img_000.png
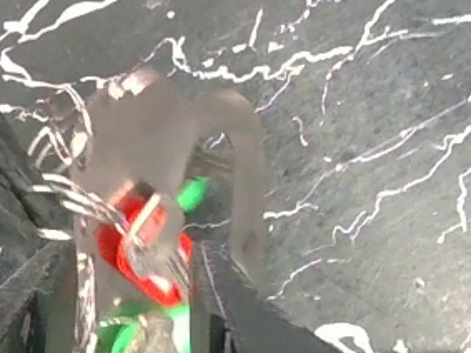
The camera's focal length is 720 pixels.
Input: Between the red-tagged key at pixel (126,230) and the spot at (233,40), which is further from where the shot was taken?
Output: the spot at (233,40)
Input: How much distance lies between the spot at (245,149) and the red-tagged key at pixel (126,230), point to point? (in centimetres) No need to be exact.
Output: ~11 cm
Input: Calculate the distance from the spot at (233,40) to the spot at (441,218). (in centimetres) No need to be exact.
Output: ~12 cm
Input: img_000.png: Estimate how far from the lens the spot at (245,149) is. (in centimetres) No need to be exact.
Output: ~30 cm
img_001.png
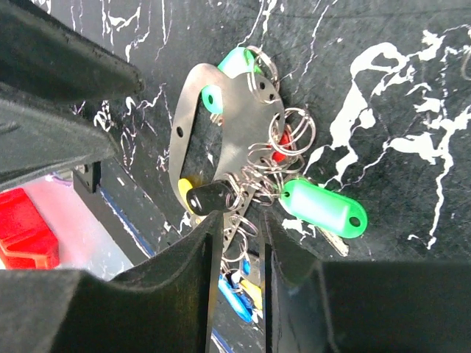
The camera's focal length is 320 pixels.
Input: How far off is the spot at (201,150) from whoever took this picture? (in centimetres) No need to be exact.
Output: ~22 cm
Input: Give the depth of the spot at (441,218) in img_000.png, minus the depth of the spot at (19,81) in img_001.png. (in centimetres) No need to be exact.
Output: 12 cm
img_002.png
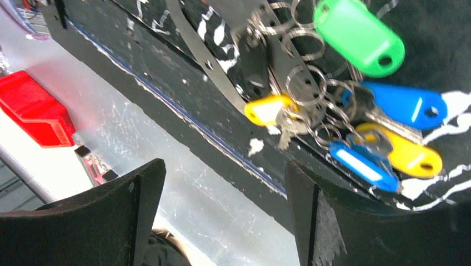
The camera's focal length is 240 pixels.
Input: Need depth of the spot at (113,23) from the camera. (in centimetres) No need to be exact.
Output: ~24 cm
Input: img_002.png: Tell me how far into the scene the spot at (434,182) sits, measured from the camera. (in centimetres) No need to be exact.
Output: ~14 cm
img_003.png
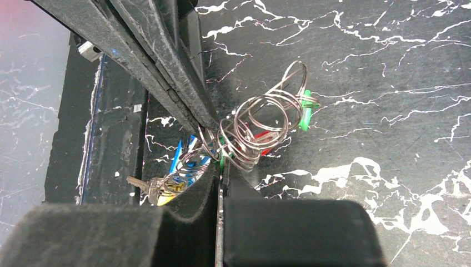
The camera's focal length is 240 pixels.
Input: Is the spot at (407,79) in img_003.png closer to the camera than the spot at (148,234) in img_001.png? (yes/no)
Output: yes
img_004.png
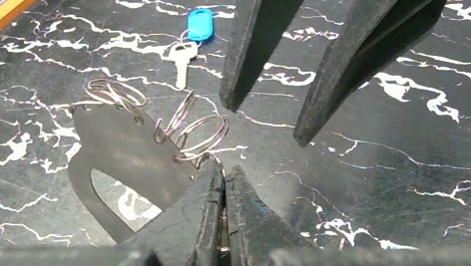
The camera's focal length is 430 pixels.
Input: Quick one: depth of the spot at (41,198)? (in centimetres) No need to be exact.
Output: ~29 cm
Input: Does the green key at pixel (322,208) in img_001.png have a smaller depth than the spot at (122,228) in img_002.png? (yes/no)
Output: no
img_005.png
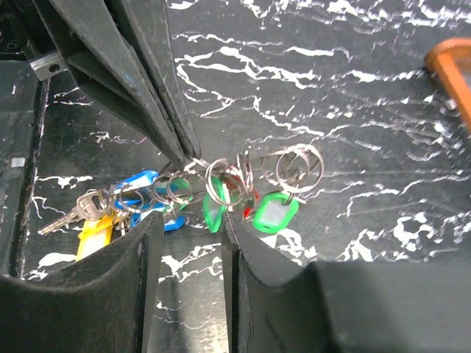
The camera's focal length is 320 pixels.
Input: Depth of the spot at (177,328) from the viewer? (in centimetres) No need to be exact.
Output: ~22 cm
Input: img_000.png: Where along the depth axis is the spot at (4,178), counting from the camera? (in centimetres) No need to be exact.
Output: ~18 cm
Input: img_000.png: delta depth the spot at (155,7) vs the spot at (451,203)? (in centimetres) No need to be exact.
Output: ~5 cm
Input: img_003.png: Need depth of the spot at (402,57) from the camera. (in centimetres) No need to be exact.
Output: ~20 cm
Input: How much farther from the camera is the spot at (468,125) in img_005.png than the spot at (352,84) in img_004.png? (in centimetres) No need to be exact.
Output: 20 cm
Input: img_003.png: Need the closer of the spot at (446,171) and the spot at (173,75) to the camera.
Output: the spot at (173,75)
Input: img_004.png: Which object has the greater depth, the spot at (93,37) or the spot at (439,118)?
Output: the spot at (93,37)
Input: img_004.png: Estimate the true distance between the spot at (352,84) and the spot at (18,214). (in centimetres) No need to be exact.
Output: ~23 cm
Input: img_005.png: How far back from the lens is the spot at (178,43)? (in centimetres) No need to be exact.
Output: ~35 cm
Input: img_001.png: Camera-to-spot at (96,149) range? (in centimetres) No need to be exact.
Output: ~14 cm
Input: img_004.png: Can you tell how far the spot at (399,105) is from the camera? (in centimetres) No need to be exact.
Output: ~30 cm
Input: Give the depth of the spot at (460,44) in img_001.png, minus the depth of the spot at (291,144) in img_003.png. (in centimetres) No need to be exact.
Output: -10 cm
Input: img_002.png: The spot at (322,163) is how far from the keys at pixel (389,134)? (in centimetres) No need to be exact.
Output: ~6 cm
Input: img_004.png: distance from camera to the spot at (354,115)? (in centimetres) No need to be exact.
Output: ~30 cm
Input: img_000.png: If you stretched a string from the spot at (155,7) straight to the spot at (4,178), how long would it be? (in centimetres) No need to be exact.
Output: ~18 cm
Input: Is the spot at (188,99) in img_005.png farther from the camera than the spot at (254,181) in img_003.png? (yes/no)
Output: yes
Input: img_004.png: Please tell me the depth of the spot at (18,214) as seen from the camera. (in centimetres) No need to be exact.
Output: ~28 cm
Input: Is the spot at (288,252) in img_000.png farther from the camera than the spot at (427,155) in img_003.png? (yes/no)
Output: yes
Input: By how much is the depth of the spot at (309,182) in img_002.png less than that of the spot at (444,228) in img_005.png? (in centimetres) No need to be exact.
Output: 21 cm
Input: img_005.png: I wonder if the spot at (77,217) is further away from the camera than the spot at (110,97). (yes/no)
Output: yes
